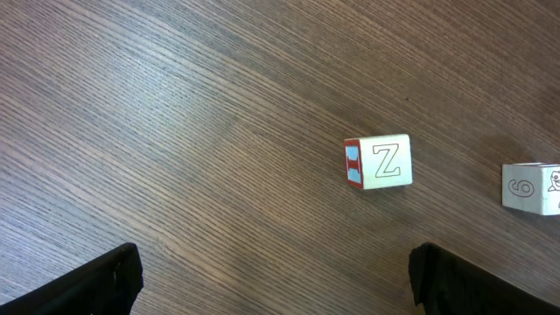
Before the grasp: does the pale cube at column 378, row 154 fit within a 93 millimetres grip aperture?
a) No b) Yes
b
